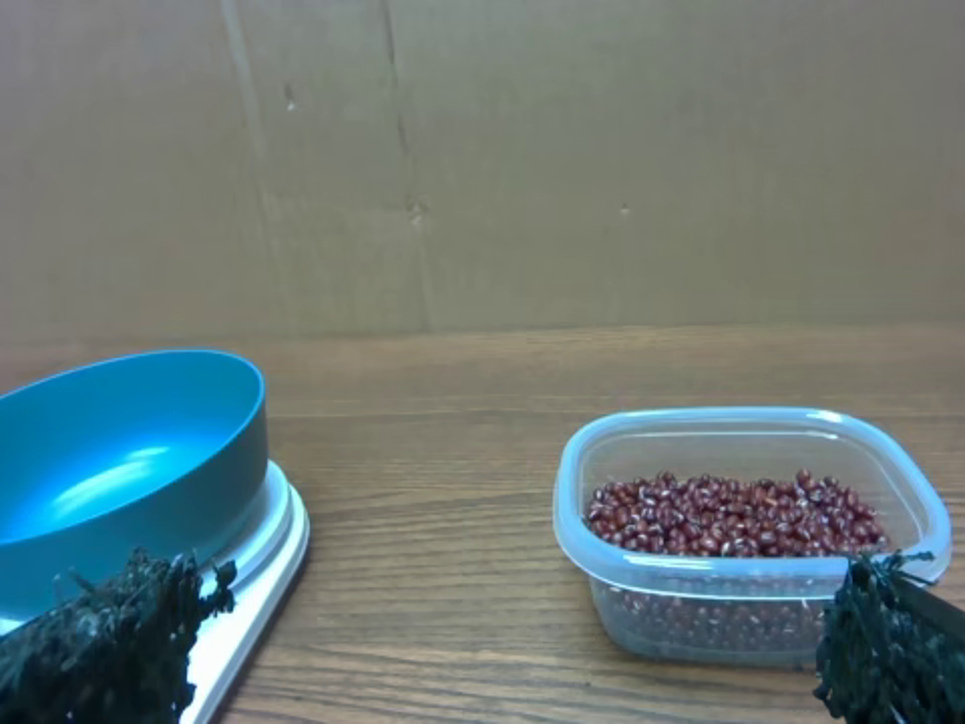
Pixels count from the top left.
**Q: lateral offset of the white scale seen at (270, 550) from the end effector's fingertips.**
5 inches to the left.

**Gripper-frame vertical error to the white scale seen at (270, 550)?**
6 inches down.

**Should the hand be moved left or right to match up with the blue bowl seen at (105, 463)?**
Left.

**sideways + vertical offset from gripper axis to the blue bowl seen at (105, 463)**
10 inches to the left / 6 inches down.

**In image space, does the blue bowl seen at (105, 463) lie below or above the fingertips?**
Above.

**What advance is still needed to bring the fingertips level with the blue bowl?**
About 10 inches.

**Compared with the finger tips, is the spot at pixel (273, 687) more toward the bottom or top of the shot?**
Bottom.

